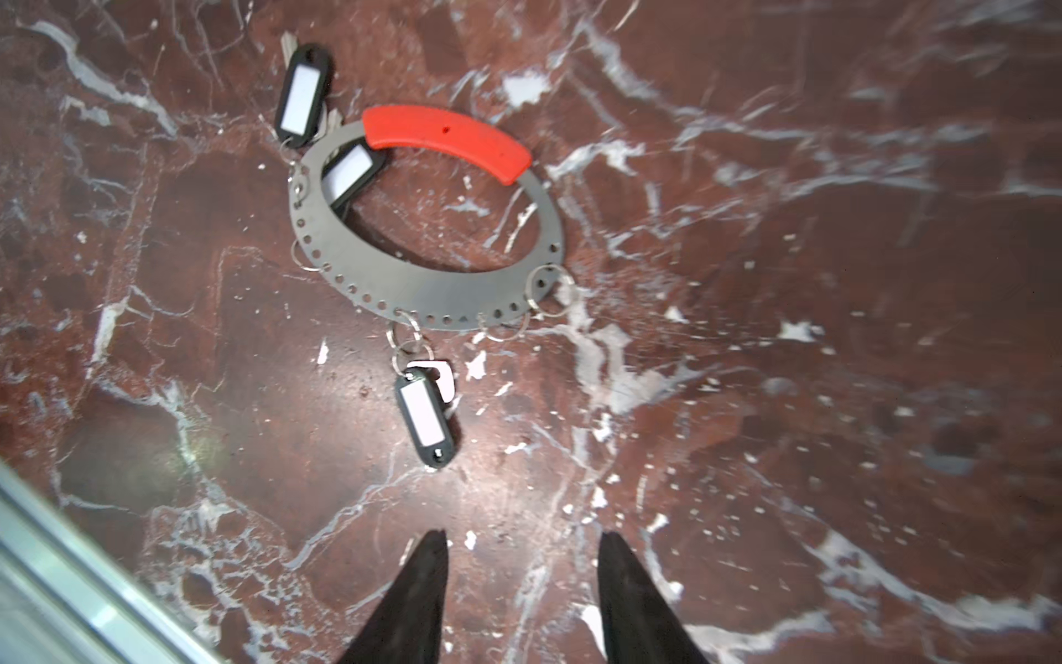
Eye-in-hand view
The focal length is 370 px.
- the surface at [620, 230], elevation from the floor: 0.0 cm
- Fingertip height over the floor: 8.6 cm
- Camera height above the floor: 17.6 cm
